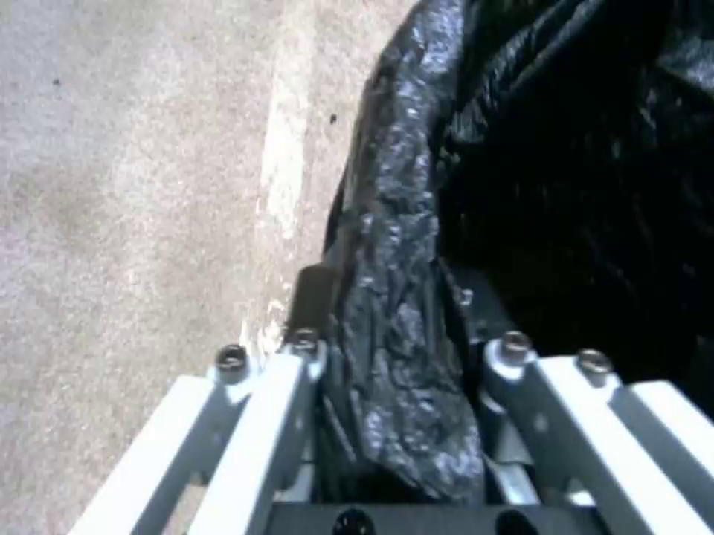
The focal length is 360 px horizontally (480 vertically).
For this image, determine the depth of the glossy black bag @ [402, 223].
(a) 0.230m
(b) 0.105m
(b) 0.105m
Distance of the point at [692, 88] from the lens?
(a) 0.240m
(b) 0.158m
(b) 0.158m
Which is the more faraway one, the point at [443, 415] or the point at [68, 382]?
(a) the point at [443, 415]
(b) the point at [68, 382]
(b) the point at [68, 382]
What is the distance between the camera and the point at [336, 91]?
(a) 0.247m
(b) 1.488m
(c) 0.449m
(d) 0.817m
(c) 0.449m
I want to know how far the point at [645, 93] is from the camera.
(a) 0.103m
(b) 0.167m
(b) 0.167m
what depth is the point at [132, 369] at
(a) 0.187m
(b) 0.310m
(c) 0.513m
(b) 0.310m
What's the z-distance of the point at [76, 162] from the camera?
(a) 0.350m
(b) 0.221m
(a) 0.350m
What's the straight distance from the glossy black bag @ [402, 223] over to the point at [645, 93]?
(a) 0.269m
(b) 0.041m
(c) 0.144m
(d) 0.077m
(c) 0.144m
